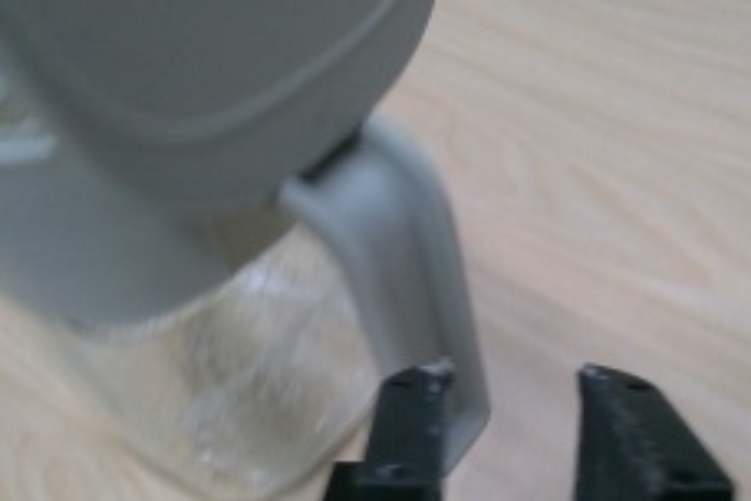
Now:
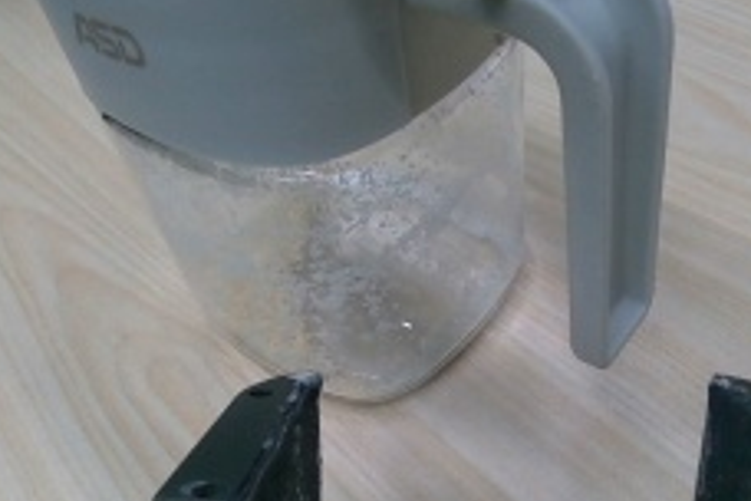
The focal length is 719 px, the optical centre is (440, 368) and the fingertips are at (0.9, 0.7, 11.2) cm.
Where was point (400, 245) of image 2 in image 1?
[274, 355]
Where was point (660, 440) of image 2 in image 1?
out of view
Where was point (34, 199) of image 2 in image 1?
out of view
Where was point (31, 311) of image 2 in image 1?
out of view
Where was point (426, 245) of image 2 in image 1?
[301, 353]
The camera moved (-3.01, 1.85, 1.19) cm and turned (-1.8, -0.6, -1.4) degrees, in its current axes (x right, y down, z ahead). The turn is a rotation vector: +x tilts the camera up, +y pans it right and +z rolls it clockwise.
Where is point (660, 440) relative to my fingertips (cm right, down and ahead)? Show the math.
In image 1: out of view, so can't triangulate
Depth ≈ 15.3 cm
Right of the camera = (x - centre x) · depth / focal length = (660 - 440) · 15.3 / 719 = 4.7 cm
Down from the camera = (y - centre y) · depth / focal length = (440 - 368) · 15.3 / 719 = 1.5 cm
From the fingertips = (right, down, depth) - fingertips = (4.7, 1.5, 15.3) - (0.9, 0.7, 11.2) = (3.8, 0.8, 4.1) cm
If I closed now, would that point be between the fingertips? no
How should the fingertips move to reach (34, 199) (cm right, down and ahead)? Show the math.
In image 1: out of view, so can't triangulate
Depth ≈ 22.6 cm
Right of the camera ≈ -12.9 cm
Down from the camera ≈ -5.4 cm
From the fingertips = (right, down, depth) - fingertips = (-12.9, -5.4, 22.6) - (0.9, 0.7, 11.2) = (-13.8, -6.1, 11.4) cm
If I closed now, would that point be between the fingertips? no
